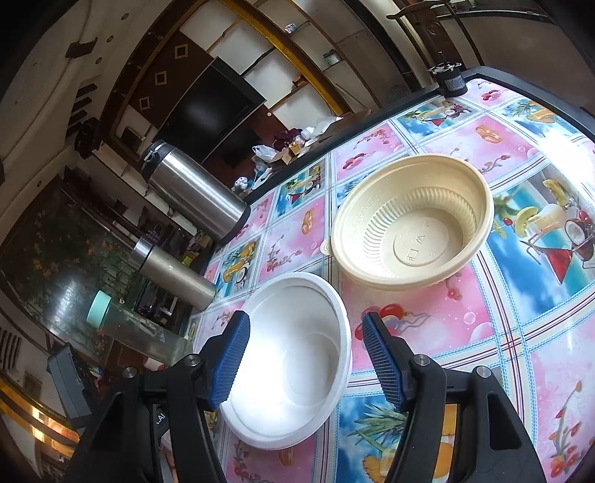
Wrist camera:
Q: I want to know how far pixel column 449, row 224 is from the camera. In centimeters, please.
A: It's about 18.0 centimeters away.
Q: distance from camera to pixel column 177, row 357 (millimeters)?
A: Around 336 millimeters.
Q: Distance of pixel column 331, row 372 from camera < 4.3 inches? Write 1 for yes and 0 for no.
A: 0
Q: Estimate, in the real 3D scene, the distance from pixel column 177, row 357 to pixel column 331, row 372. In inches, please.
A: Roughly 12.2 inches in a straight line.
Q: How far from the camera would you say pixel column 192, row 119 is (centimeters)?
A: It's about 183.6 centimeters away.
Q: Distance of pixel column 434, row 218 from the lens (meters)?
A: Pixel column 434, row 218 sits about 0.194 meters away.
